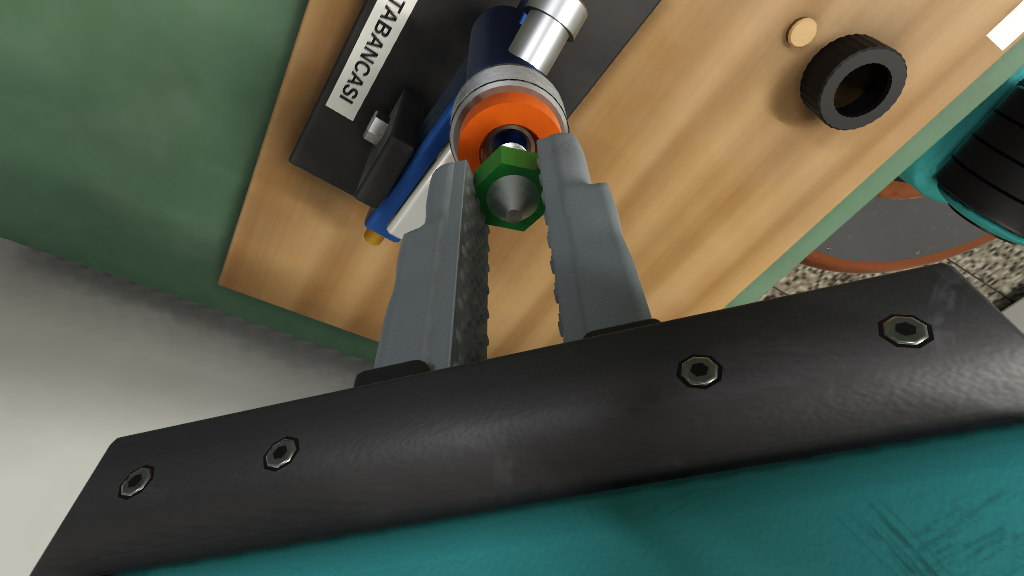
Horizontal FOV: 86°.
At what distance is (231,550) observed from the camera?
61 mm

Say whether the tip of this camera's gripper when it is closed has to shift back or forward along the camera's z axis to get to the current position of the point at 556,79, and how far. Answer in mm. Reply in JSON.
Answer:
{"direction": "forward", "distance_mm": 144}

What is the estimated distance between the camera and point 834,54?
289 millimetres

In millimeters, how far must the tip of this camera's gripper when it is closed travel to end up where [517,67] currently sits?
40

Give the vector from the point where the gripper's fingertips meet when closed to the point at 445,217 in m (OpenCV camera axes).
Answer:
(-0.015, 0.013, -0.026)

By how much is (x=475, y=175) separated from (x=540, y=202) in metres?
0.02

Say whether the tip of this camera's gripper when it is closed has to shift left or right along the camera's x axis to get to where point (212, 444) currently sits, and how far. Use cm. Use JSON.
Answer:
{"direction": "left", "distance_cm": 3.9}

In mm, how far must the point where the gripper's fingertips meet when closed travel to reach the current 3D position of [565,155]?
24

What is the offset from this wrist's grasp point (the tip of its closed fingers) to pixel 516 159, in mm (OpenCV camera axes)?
(1, -4, -9)

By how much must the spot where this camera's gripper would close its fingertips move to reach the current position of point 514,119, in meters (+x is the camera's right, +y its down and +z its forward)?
(0.001, -0.018, 0.006)

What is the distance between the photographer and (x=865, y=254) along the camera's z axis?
890 mm

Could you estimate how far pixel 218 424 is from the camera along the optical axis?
0.07 m

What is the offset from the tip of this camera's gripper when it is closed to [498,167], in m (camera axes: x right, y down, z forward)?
(-0.003, -0.001, -0.011)

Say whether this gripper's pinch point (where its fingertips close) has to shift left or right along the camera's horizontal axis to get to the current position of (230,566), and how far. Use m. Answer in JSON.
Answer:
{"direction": "left", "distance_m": 0.029}

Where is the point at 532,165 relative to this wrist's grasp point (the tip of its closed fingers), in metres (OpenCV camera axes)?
(0.005, -0.002, -0.009)

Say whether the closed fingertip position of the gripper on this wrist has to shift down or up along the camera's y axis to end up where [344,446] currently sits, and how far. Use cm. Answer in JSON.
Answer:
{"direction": "down", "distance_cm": 4.8}

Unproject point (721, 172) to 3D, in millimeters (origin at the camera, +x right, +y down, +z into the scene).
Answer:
(132, -73, 346)

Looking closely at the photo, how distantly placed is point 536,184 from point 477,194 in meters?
0.02

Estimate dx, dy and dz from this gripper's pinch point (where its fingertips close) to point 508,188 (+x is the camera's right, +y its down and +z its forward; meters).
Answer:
(-0.001, 0.004, -0.011)

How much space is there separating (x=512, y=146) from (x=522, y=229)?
0.03m
